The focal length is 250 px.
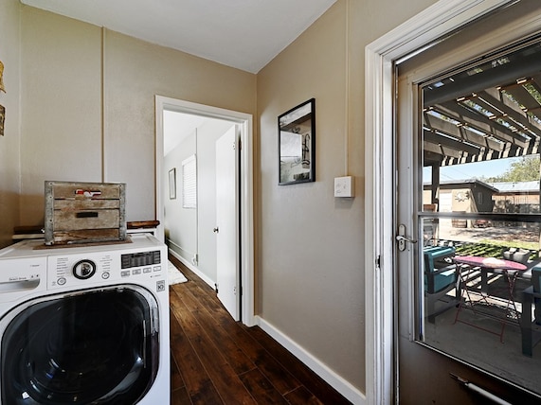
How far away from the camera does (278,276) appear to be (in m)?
2.20

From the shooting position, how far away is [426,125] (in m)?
1.29

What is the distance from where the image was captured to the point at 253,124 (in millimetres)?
2456

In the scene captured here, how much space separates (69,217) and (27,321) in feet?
1.67

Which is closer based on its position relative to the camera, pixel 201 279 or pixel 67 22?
pixel 67 22

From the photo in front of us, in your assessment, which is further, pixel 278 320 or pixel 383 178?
pixel 278 320

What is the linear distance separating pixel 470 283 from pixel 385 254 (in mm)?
369

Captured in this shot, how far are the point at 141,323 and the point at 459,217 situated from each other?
1.56 meters

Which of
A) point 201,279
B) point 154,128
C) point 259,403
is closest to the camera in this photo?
point 259,403

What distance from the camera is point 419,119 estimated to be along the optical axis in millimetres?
1320

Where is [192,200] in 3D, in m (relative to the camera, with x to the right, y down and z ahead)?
(-1.37, -0.04, 4.35)

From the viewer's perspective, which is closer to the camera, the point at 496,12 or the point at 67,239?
the point at 496,12

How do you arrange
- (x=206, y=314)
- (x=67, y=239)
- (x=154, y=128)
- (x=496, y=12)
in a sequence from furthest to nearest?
(x=206, y=314), (x=154, y=128), (x=67, y=239), (x=496, y=12)

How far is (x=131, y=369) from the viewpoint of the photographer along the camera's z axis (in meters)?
1.15

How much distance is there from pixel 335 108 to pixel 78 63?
5.94 feet

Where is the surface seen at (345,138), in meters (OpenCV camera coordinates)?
(0.46, -0.39, 1.55)

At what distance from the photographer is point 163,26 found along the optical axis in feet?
5.91

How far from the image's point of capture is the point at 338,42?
1598 mm

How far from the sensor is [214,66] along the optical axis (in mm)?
2260

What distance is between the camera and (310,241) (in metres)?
1.84

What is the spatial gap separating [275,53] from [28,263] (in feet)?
7.15

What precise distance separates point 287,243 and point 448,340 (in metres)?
1.16

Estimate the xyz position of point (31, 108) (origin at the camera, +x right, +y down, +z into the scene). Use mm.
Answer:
(-1551, -612, 1587)
